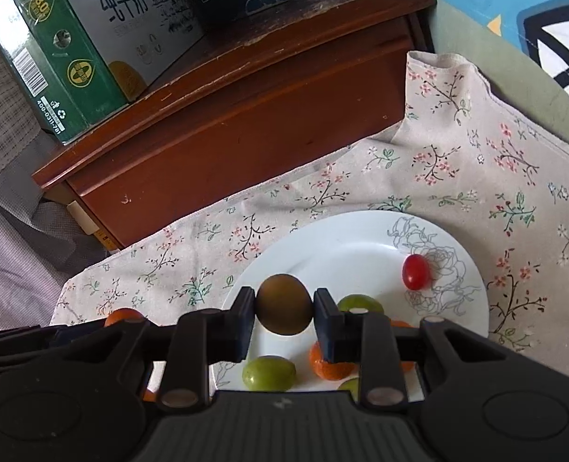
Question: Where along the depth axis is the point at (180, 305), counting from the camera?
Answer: The point at (180, 305) lies at roughly 33.3 centimeters from the camera.

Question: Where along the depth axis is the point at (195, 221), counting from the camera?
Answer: The point at (195, 221) lies at roughly 40.8 centimeters from the camera.

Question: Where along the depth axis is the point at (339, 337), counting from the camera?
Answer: The point at (339, 337) lies at roughly 9.8 centimeters from the camera.

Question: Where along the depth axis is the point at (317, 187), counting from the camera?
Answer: The point at (317, 187) lies at roughly 37.0 centimeters from the camera.

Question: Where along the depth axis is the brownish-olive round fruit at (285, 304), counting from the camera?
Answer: The brownish-olive round fruit at (285, 304) lies at roughly 13.6 centimeters from the camera.

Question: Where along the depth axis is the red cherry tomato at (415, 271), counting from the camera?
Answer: The red cherry tomato at (415, 271) lies at roughly 23.2 centimeters from the camera.

